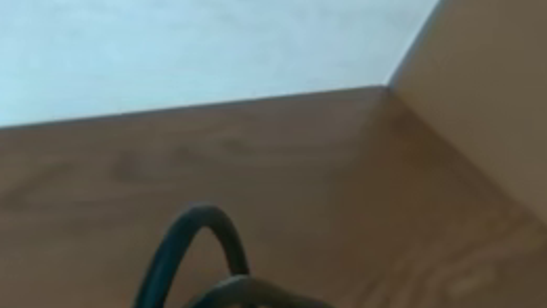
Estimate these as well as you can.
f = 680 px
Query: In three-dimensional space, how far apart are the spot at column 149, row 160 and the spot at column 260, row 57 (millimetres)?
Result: approximately 230 mm
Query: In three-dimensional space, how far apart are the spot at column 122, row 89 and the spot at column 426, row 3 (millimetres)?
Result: approximately 511 mm
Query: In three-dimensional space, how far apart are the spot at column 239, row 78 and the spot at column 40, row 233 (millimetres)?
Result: approximately 385 mm
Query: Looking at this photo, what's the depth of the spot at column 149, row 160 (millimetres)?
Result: approximately 740 mm
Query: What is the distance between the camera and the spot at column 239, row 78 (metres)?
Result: approximately 0.891 m
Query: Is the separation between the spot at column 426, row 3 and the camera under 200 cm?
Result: yes
